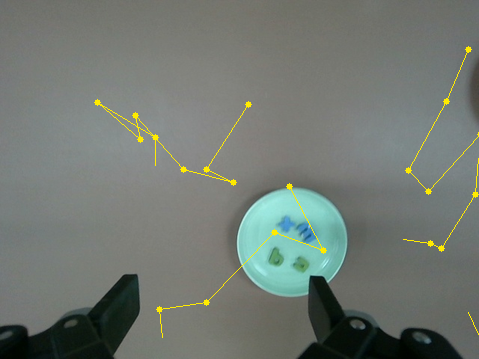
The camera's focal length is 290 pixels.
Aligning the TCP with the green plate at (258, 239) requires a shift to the right.
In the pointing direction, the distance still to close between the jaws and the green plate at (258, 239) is three hundred seventy-seven millimetres.
